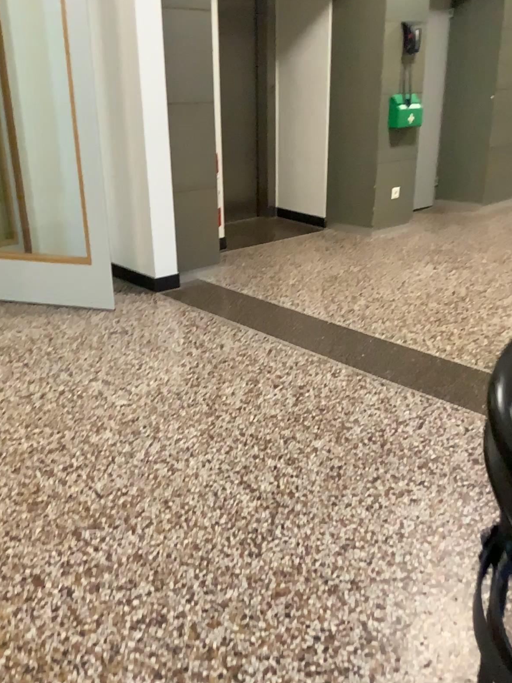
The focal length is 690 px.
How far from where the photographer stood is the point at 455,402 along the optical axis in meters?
2.84

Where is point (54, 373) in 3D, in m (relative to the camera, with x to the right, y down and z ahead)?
(-0.93, 0.15, 3.19)

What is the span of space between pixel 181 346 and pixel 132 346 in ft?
0.81

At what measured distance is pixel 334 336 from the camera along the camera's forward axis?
11.7 feet

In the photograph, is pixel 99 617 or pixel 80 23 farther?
pixel 80 23

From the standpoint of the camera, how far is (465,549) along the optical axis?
195 centimetres

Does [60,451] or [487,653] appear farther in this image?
[60,451]

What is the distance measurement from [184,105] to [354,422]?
243cm

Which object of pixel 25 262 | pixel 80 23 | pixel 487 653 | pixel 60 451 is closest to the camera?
pixel 487 653

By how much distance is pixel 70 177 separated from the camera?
12.3 feet

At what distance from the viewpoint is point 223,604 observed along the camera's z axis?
1.78 metres

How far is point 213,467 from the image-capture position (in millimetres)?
2409

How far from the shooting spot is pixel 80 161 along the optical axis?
12.1 ft

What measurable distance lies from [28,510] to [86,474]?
248 millimetres

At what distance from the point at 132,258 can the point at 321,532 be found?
274 cm

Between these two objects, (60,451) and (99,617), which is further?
(60,451)

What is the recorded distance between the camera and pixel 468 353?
3300 mm

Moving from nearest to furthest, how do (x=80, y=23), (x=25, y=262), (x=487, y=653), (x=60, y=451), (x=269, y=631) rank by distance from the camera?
(x=487, y=653) → (x=269, y=631) → (x=60, y=451) → (x=80, y=23) → (x=25, y=262)

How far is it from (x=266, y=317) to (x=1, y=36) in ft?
6.99

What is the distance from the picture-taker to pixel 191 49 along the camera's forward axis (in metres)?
4.12

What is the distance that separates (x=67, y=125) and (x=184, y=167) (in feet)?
2.88

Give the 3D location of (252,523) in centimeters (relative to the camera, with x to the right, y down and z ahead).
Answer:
(-1, 56, 210)

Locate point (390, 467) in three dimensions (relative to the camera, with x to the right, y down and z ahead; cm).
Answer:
(47, 44, 238)
